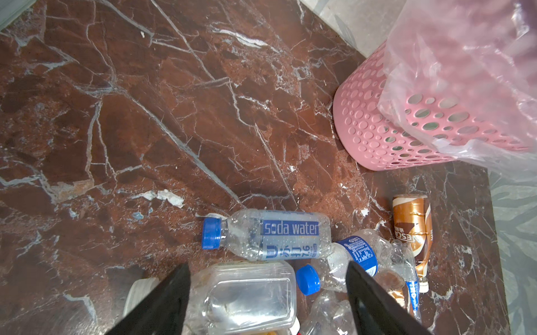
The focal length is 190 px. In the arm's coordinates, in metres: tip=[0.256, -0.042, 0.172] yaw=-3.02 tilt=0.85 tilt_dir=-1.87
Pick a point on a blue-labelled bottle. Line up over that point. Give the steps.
Blue-labelled bottle: at (261, 235)
Going straight down, the gripper lands at: (214, 249)
Error right in the image ≈ 0.048 m
Error up in the image ≈ 0.013 m
Image right, in the arm's axes = (cos(yaw), sin(yaw)) = (cos(-3.02), sin(-3.02)) = (-0.993, -0.121)
Image up, in the arm's axes = (-sin(yaw), cos(yaw)) = (0.121, -0.993)
Move = error right × image right + error up × image up = 0.048 × (-0.993, -0.121) + 0.013 × (0.121, -0.993) = (-0.046, -0.019) m
Goal = tip + move = (0.256, -0.042) + (-0.046, -0.019) = (0.210, -0.061) m
Length of the move = √((-0.046)² + (-0.019)²) = 0.050 m
Already lined up (within 0.02 m)? 0.050 ≥ 0.02, so no
